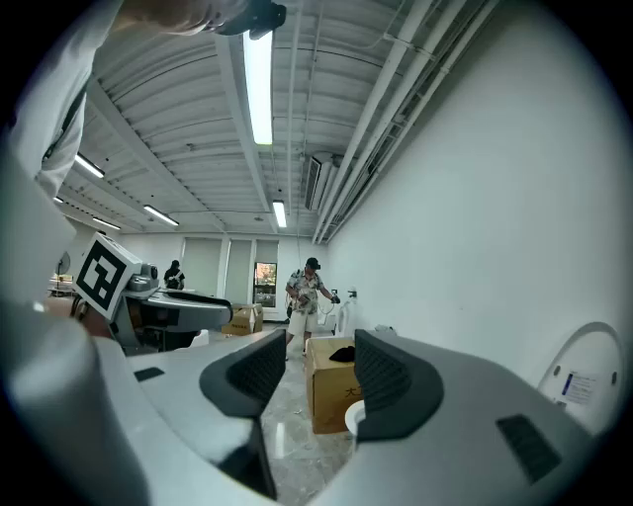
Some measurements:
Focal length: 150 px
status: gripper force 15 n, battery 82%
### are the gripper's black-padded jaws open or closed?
the jaws are open, with a gap between them.

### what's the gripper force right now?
the gripper force is 15 n.

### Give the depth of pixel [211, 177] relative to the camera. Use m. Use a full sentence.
Pixel [211, 177] has a depth from the camera of 2.15 meters.

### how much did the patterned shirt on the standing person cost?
i can't tell the shirt's price from the photo.

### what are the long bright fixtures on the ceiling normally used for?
lighting up the room

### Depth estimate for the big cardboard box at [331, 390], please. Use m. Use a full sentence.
The image puts the big cardboard box at [331, 390] at a depth of 0.84 meters.

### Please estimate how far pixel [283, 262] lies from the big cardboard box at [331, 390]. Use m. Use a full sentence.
Pixel [283, 262] and the big cardboard box at [331, 390] sit about 3.99 meters from each other.

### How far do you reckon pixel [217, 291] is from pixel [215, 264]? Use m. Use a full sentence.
The real-world distance between pixel [217, 291] and pixel [215, 264] is approximately 0.86 meters.

